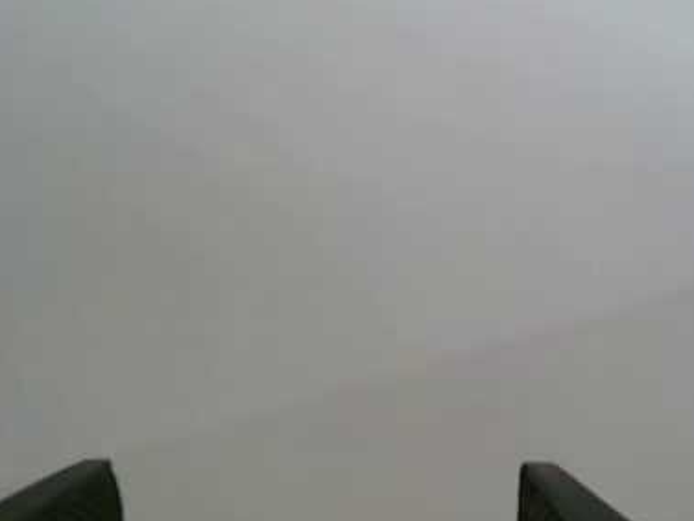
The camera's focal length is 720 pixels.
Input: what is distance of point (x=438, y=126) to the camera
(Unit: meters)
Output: about 0.347 m
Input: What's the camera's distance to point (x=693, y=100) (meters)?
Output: about 0.346 m
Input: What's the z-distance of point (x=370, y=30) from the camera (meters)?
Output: about 0.335 m
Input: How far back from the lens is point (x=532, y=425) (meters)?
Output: about 0.399 m
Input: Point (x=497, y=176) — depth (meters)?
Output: about 0.355 m
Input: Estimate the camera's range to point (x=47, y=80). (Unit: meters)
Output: about 0.342 m
